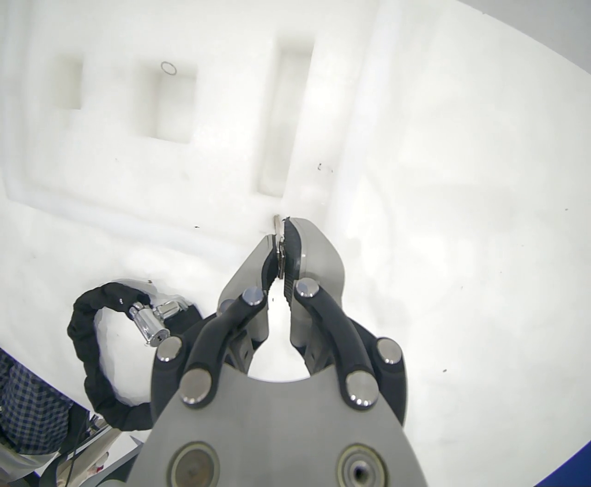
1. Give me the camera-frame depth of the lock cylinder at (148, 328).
19.3 centimeters
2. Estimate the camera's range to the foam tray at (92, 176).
18.0 centimeters
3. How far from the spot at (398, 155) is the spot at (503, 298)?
16.0 centimeters
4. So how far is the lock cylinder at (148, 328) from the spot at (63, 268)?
15.8 centimeters
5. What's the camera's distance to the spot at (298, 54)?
13.4 centimeters
